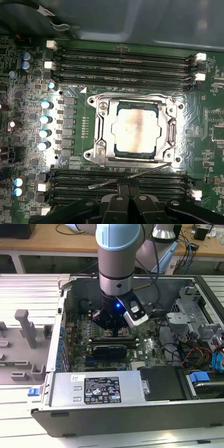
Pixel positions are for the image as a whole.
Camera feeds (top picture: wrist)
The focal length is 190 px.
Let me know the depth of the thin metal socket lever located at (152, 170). 192 millimetres
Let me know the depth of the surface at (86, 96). 195 millimetres
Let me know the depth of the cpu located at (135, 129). 187 millimetres
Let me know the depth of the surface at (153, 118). 188 millimetres
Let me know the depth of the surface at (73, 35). 194 millimetres
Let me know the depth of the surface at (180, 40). 186 millimetres
